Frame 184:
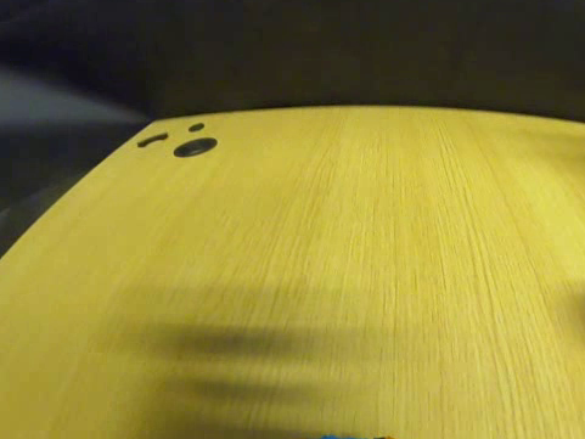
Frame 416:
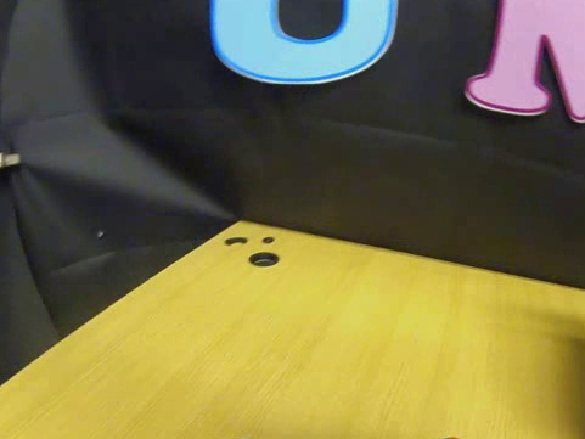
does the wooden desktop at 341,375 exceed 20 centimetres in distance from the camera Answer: Yes
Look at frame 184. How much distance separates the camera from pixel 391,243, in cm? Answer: About 27.0 centimetres
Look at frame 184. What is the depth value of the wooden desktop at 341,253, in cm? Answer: About 26.7 centimetres
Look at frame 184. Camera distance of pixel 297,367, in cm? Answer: About 19.1 centimetres
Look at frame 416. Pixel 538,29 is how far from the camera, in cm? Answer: About 39.8 centimetres
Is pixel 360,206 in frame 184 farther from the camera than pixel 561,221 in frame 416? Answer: No
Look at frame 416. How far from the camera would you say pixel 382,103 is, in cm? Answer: About 55.4 centimetres
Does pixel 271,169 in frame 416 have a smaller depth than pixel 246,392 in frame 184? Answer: No
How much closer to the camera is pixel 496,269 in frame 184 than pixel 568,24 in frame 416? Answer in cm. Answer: 13.7 centimetres
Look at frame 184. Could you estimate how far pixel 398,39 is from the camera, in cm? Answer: About 40.7 centimetres
